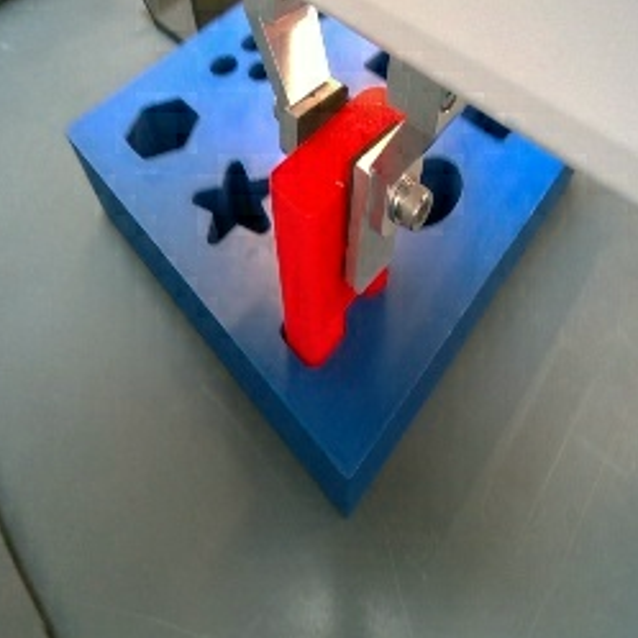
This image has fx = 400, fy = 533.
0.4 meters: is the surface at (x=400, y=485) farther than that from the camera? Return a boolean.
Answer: false
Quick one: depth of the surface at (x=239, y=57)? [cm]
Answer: roughly 26.3 centimeters
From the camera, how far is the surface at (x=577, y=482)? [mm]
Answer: roughly 195 millimeters
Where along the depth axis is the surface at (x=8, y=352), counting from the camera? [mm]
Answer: roughly 233 millimeters
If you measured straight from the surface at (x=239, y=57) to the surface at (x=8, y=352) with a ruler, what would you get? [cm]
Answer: roughly 19.8 centimeters
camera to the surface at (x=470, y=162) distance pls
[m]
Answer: roughly 0.217 meters
